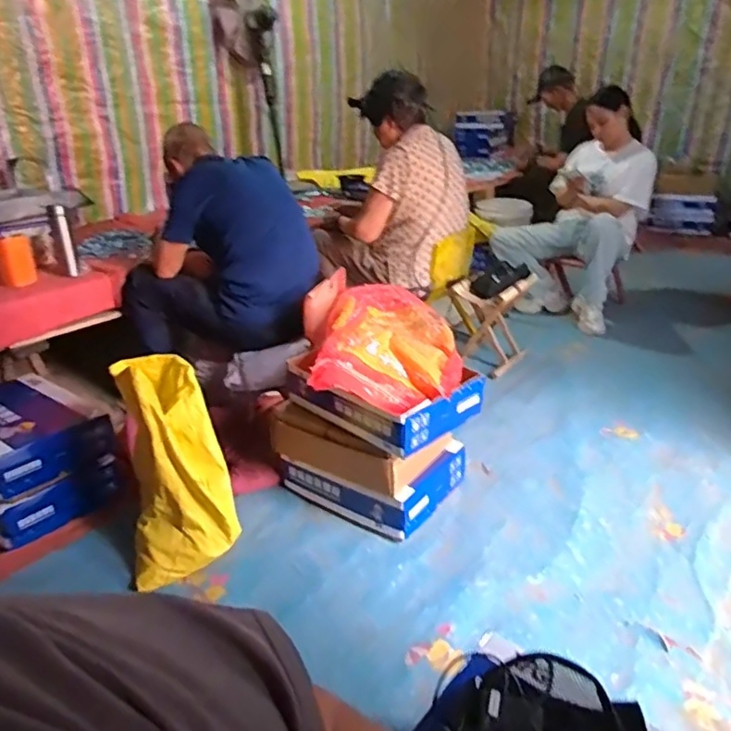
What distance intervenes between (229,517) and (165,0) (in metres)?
2.190

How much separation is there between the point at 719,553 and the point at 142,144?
102.58 inches

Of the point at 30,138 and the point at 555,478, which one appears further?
the point at 30,138

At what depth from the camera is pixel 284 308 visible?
1.737m

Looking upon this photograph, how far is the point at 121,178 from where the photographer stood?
261.9 centimetres

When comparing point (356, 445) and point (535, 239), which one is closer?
point (356, 445)

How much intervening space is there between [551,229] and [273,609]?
197.9 cm

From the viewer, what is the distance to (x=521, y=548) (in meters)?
1.364

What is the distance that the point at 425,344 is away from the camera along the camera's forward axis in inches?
59.56

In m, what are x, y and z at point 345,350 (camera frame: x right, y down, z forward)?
(-0.044, -0.034, 1.308)

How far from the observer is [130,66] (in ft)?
7.929

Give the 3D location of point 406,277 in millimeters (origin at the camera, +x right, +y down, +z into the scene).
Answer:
(150, -322, 2158)

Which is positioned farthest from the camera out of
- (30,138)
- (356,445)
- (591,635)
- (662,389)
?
(30,138)

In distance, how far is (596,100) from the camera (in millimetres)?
2374

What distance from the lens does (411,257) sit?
212.8 centimetres

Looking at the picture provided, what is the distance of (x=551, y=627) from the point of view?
1.168 m

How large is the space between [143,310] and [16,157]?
3.253 feet

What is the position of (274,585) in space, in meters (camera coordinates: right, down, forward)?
(-0.206, 0.496, 1.336)

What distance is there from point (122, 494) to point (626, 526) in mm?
1297

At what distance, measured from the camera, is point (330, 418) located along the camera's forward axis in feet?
4.585

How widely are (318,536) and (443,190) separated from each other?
1236 mm

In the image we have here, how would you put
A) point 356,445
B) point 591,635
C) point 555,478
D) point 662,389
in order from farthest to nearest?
point 662,389 > point 555,478 > point 356,445 > point 591,635

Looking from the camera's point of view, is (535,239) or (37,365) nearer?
(37,365)
